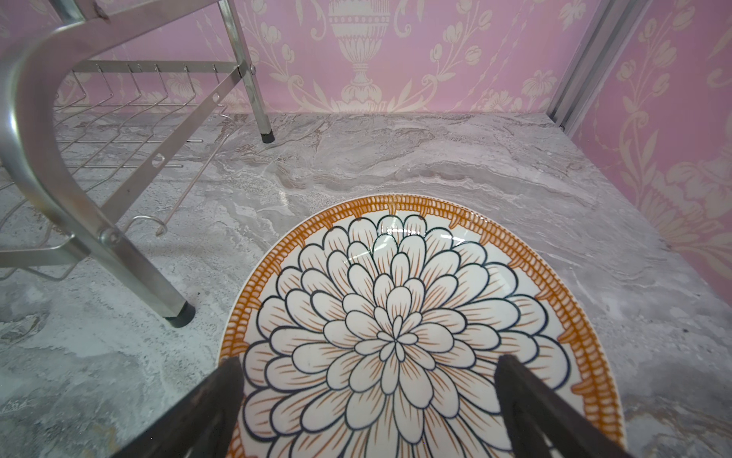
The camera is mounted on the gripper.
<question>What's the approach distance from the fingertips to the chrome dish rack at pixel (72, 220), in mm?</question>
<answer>approximately 43 millimeters</answer>
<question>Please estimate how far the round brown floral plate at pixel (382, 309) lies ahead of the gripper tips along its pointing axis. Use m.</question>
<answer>approximately 0.081 meters</answer>
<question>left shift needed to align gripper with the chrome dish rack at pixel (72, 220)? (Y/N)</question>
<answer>Y</answer>
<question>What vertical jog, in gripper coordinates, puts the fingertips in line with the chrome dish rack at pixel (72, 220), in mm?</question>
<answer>up 36 millimeters</answer>
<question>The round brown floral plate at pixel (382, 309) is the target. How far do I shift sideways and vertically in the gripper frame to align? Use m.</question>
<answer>right 0.011 meters, then down 0.049 meters</answer>
